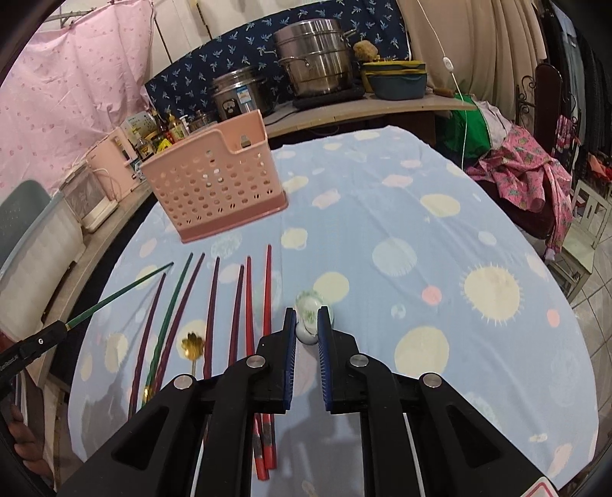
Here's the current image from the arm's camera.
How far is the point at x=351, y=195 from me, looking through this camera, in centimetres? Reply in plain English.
Looking through the camera, the point at x=351, y=195 is about 32.4 centimetres away.
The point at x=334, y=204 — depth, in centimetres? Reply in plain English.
In camera coordinates, the point at x=334, y=204 has a depth of 31.8 centimetres.
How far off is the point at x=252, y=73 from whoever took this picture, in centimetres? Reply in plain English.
The point at x=252, y=73 lies at roughly 77.5 centimetres from the camera.
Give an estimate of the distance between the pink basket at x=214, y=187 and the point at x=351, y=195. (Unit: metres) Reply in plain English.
The estimated distance from the point at x=351, y=195 to the pink basket at x=214, y=187 is 0.192 metres.
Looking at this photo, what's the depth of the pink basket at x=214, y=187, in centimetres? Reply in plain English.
Along the camera's viewing axis, the pink basket at x=214, y=187 is 30.1 centimetres out.
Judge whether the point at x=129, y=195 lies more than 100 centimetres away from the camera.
No.
